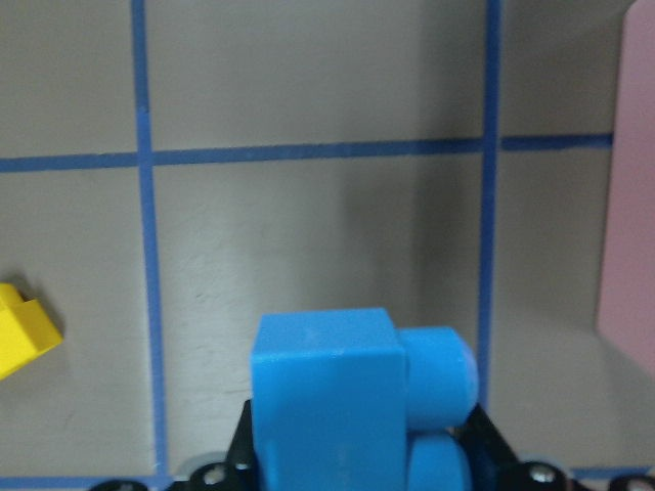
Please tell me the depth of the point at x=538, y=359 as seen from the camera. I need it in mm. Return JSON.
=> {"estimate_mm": 343}
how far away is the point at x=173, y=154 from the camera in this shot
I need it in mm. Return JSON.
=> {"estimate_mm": 331}
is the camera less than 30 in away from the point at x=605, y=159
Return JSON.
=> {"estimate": true}
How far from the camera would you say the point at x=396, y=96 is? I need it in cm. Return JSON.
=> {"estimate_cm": 32.2}
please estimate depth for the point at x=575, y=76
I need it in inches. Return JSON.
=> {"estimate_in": 12.5}
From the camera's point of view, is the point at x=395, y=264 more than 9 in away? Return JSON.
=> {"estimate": true}
